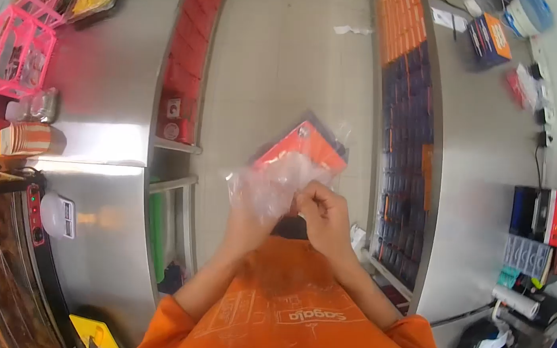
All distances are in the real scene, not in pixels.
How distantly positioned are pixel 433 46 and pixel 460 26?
0.657 ft

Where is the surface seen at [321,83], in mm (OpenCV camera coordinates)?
(272, -586, 1484)

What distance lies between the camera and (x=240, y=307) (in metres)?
0.260

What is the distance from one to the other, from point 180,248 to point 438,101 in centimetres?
139.1

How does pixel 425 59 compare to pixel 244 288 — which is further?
pixel 425 59

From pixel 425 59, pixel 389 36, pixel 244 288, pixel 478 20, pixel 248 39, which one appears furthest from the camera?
pixel 248 39

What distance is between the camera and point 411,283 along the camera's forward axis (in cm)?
83.7

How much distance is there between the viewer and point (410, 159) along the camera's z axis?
96.8 centimetres

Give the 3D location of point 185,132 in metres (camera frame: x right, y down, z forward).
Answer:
(-0.465, -0.205, 1.142)

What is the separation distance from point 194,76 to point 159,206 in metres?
0.652

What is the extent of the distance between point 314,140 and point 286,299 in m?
0.241

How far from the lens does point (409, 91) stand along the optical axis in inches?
38.16

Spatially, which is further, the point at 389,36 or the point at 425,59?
the point at 389,36

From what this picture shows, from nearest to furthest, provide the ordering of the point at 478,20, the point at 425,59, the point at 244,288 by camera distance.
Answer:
the point at 244,288 < the point at 478,20 < the point at 425,59

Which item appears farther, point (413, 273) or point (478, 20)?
point (413, 273)

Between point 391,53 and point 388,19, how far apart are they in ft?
0.868

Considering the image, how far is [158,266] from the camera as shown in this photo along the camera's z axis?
0.952 metres

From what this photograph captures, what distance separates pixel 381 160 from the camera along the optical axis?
4.153ft

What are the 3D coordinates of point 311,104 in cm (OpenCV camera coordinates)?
(20.0, -43.5, 146.1)

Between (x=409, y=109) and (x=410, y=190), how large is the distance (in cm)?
37.6

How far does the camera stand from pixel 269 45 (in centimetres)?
146.0

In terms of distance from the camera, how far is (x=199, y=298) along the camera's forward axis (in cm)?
32.3

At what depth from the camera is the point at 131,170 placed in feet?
2.023
